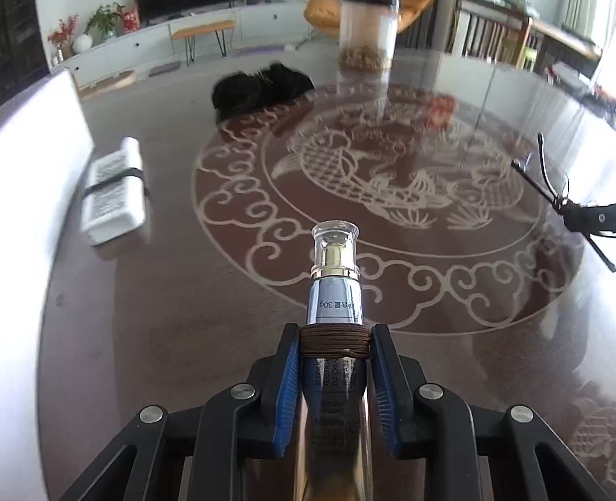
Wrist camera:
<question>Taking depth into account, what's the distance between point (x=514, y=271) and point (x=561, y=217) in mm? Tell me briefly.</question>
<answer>Close to 105 mm.</answer>
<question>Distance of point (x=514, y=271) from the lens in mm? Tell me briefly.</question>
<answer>Maybe 166 mm.</answer>
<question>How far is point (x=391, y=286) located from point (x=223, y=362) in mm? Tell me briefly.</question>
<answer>Looks like 96 mm.</answer>
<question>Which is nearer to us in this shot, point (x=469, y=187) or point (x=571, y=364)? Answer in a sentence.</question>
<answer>The closer one is point (x=571, y=364).</answer>
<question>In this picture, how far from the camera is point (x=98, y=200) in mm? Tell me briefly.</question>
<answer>183 mm.</answer>
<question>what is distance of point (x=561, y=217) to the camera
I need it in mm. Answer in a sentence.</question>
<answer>It's roughly 201 mm from the lens.</answer>
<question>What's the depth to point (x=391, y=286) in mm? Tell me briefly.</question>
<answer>162 mm, roughly.</answer>
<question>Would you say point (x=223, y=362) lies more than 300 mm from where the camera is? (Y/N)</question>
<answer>N.</answer>
